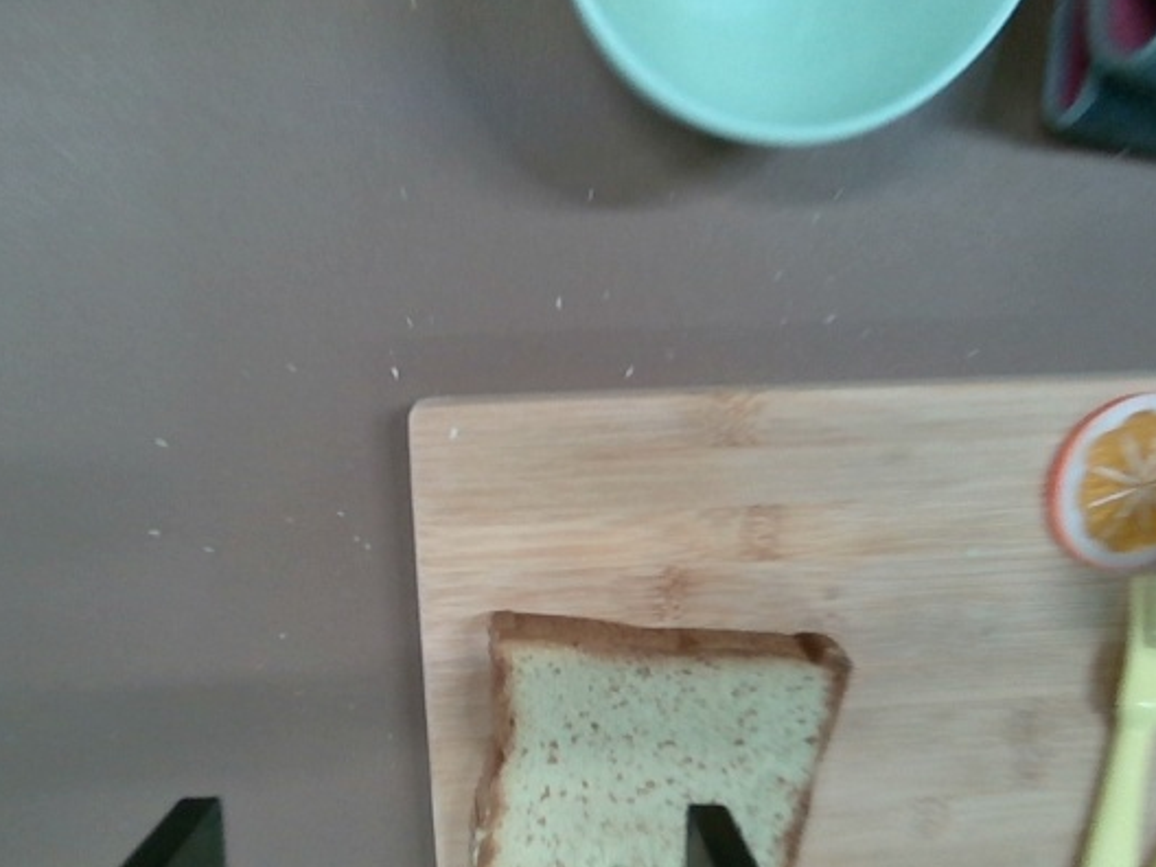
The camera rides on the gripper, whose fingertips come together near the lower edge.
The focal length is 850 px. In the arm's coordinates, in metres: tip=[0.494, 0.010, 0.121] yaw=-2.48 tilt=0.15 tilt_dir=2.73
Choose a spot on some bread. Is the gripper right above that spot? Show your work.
Bread: at (627, 725)
Going straight down, the gripper lands at: (455, 623)
Error right in the picture ≈ 0.053 m
Error up in the picture ≈ -0.031 m
Picture right, in the arm's axes = (cos(yaw), sin(yaw)) = (cos(-2.48), sin(-2.48)) = (-0.789, -0.614)
Picture up, in the arm's axes = (-sin(yaw), cos(yaw)) = (0.614, -0.789)
Move = error right · picture right + error up · picture up = 0.053 · (-0.789, -0.614) + (-0.031) · (0.614, -0.789) = (-0.061, -0.008) m
Goal = tip + move = (0.494, 0.010) + (-0.061, -0.008) = (0.433, 0.002) m
Length of the move = √((-0.061)² + (-0.008)²) = 0.062 m
Lined up (within 0.02 m)? 0.062 ≥ 0.02, so no
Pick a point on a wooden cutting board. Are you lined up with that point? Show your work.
Wooden cutting board: at (870, 515)
Going straight down, the gripper lands at: (455, 623)
Error right in the picture ≈ 0.134 m
Error up in the picture ≈ 0.032 m
Picture right, in the arm's axes = (cos(yaw), sin(yaw)) = (cos(-2.48), sin(-2.48)) = (-0.789, -0.614)
Picture up, in the arm's axes = (-sin(yaw), cos(yaw)) = (0.614, -0.789)
Move = error right · picture right + error up · picture up = 0.134 · (-0.789, -0.614) + 0.032 · (0.614, -0.789) = (-0.086, -0.108) m
Goal = tip + move = (0.494, 0.010) + (-0.086, -0.108) = (0.408, -0.098) m
Length of the move = √((-0.086)² + (-0.108)²) = 0.138 m
Lined up (within 0.02 m)? 0.138 ≥ 0.02, so no
